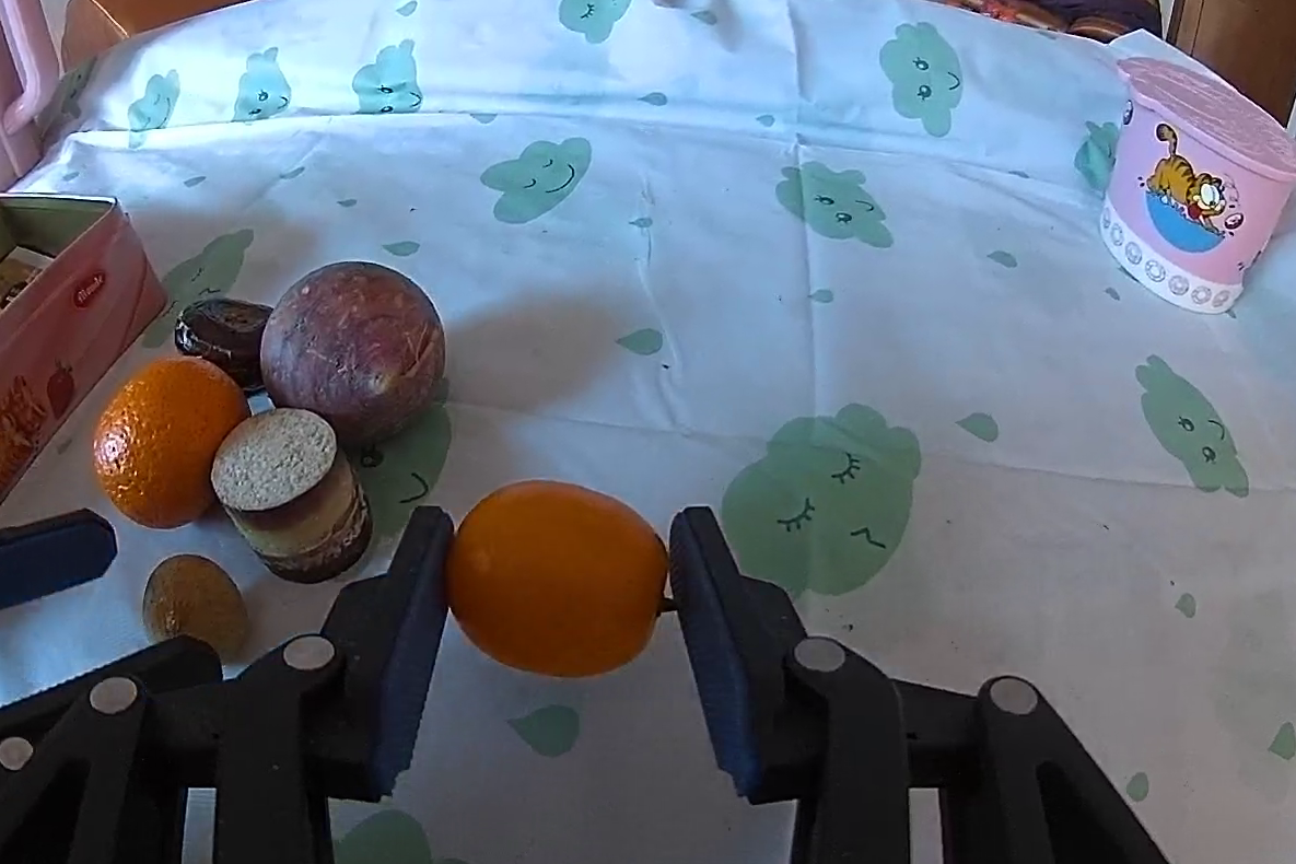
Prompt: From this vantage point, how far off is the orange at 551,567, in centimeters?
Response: The orange at 551,567 sits about 10.3 cm away.

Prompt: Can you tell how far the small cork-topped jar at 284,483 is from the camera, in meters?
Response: I'd estimate 0.137 m.

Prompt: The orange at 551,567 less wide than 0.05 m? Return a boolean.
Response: true

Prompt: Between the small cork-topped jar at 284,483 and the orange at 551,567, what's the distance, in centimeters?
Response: About 6.8 cm, straight-line.

